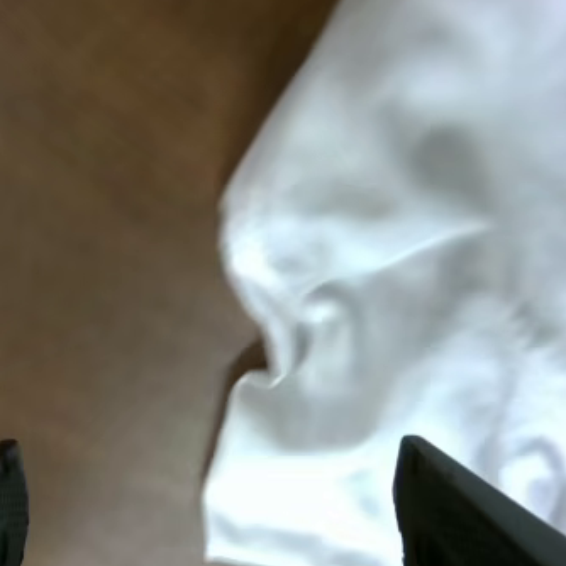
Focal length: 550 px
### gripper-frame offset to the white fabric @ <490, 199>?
7.4 cm right / 2.6 cm up / 6.9 cm forward

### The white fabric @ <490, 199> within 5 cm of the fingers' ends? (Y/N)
N

